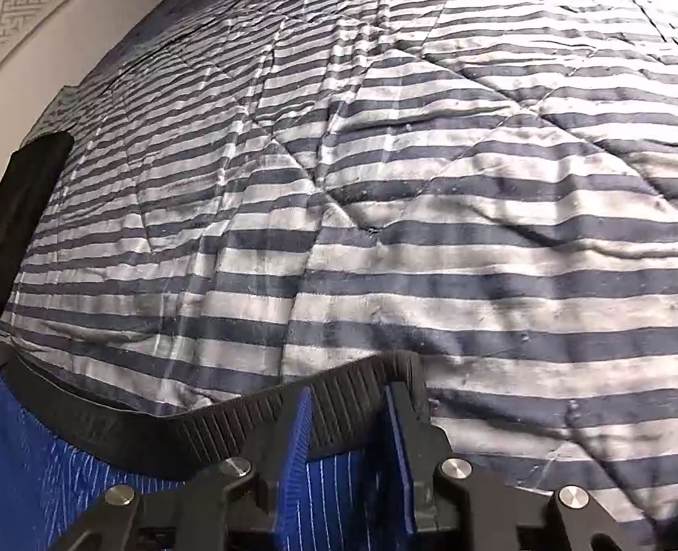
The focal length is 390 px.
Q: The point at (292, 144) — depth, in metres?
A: Looks like 0.192m.
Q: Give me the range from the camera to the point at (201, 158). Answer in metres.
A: The point at (201, 158) sits about 0.224m away.
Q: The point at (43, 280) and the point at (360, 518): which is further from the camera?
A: The point at (43, 280), I'd say.
